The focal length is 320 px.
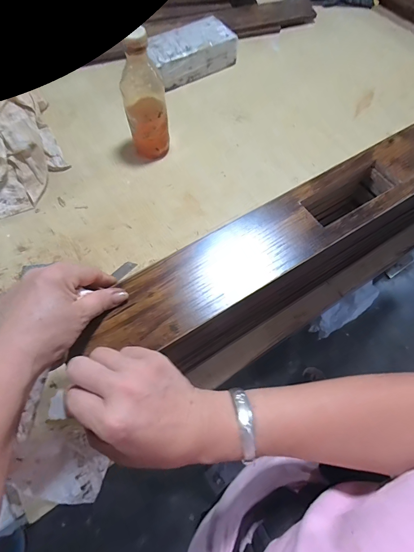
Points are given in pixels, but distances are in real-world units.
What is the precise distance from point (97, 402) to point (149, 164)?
1.588ft

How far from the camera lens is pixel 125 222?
555 millimetres

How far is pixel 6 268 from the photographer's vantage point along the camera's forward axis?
0.521 meters

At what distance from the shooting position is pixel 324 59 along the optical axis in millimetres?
792

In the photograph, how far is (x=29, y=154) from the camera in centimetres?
57.5

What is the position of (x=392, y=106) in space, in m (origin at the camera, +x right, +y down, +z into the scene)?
(0.394, -0.361, 0.675)

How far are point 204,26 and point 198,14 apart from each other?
14.5 cm

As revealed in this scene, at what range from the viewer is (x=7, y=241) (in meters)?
0.543

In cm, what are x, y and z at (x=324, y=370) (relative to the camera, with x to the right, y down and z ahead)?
(47.3, 38.1, 127.7)

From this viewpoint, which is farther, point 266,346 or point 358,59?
point 358,59

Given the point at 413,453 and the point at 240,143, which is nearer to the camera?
the point at 413,453

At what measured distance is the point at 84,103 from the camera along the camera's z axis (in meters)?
0.681

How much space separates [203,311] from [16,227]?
1.375 feet

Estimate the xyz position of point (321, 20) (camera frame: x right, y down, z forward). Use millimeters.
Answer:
(295, -658, 817)

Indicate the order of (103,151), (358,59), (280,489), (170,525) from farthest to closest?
1. (170,525)
2. (358,59)
3. (103,151)
4. (280,489)

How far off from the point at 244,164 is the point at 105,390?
0.508 metres

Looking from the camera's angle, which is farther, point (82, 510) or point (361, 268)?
point (82, 510)

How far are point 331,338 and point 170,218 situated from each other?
98.5 centimetres

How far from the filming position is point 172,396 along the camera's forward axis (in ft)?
0.823

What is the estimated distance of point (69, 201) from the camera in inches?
22.73

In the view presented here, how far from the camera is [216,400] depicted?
0.271 meters

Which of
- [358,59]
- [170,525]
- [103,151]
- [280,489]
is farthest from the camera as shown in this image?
[170,525]

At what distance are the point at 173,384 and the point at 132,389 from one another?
0.039 m
